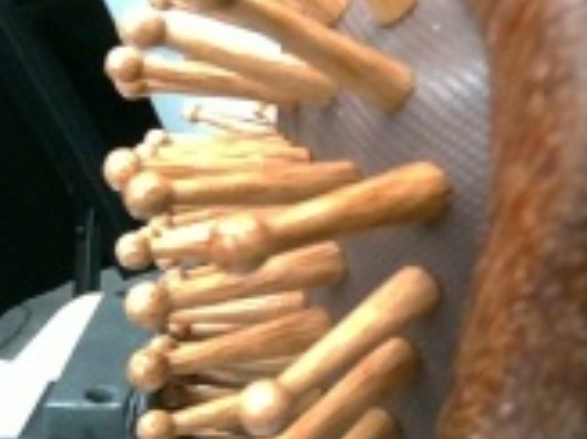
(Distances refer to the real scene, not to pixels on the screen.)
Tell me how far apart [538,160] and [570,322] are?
0.01m

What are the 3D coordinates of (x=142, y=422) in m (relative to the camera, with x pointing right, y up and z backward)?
(-0.015, -0.020, -0.076)

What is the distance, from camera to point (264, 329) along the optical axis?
7.9 centimetres

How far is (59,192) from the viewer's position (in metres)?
1.55

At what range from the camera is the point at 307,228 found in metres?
0.06

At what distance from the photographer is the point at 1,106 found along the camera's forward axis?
145.3 cm

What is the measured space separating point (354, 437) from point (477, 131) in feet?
0.10

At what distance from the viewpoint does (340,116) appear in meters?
0.07

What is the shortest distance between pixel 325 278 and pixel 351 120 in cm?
1.5

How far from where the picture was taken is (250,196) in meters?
0.07

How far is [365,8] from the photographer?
71 millimetres

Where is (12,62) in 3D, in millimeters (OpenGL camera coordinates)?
(-483, 267, -1352)

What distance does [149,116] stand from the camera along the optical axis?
1.45 m

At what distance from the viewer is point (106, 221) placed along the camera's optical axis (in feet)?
4.87

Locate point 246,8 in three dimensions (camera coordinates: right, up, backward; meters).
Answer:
(-0.004, 0.017, -0.063)
